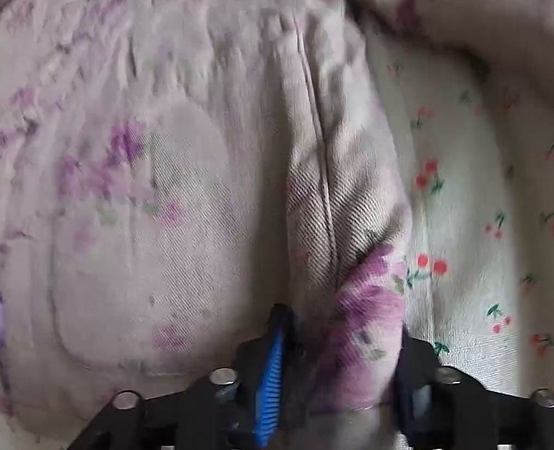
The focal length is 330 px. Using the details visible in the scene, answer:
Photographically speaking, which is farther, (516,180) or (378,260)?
(516,180)

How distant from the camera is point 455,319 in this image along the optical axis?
0.124 m

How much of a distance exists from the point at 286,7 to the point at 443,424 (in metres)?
0.209

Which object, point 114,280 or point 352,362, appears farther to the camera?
point 114,280

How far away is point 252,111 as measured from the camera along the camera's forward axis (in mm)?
151

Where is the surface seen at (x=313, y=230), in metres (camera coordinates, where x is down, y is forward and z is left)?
(0.002, 0.111, -0.012)

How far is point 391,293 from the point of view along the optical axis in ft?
0.301

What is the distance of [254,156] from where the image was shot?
0.145 meters

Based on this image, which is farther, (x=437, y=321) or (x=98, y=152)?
(x=98, y=152)

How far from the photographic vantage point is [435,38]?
0.508 ft

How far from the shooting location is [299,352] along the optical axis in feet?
0.348

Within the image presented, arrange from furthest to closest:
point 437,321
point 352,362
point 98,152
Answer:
1. point 98,152
2. point 437,321
3. point 352,362

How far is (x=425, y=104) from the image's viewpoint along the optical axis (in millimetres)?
157

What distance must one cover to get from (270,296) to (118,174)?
0.341ft

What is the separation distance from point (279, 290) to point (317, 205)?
0.039 meters

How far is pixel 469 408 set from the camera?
0.058m

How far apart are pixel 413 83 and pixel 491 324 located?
0.134 metres

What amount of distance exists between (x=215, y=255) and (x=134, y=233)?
0.046 m

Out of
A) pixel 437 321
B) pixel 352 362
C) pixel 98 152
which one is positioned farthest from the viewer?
pixel 98 152

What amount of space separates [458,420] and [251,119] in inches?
5.58

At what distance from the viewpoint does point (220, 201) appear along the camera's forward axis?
14.4 centimetres

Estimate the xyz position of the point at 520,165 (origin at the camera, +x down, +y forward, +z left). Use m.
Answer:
(-0.030, 0.132, -0.120)

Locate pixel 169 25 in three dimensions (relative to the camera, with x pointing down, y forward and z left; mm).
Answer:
(-143, 204, 86)
